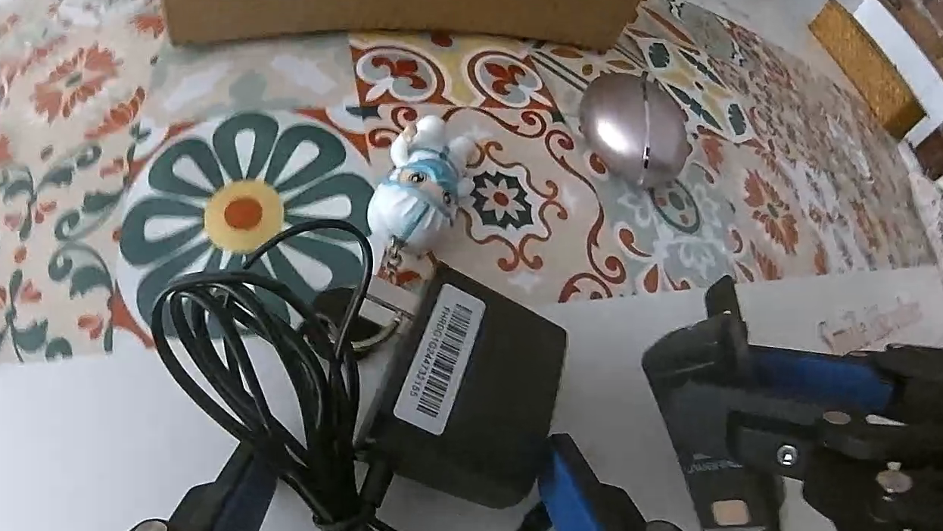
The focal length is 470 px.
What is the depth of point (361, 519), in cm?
9.9
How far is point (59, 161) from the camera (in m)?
0.142
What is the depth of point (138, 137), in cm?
15.1
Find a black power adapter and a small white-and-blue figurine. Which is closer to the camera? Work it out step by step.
Black power adapter: at (460, 413), depth ≈ 10.2 cm
Small white-and-blue figurine: at (414, 204), depth ≈ 12.8 cm
Compare the depths: 10.2 < 12.8
Closer to the camera: black power adapter
